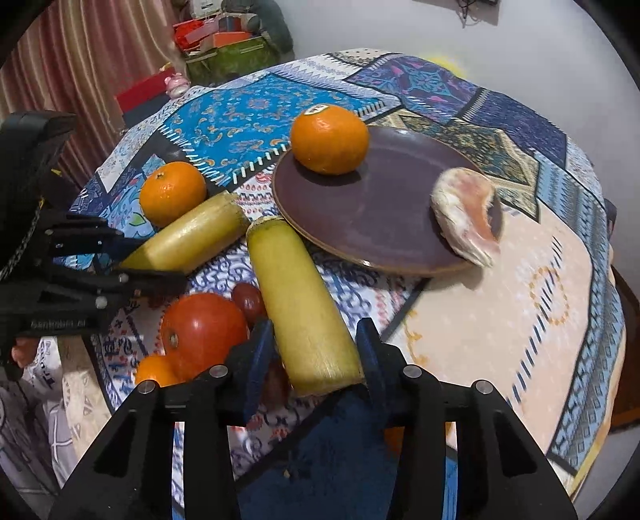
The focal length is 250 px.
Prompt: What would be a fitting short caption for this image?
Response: Robot grippers at a table of produce

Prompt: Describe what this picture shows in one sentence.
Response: Black robot grippers reach toward a round table covered with a patterned patchwork cloth, which holds oranges, a tomato, yellow-green cylindrical pieces and a dark plate with a peeled piece of fruit on it.

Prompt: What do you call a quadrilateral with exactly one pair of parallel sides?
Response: It is called a trapezoid, or a trapezium in British English.

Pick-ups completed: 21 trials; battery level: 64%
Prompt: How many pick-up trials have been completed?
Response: 21 trials have been completed.

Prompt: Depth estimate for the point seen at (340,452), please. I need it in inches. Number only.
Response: 3.9

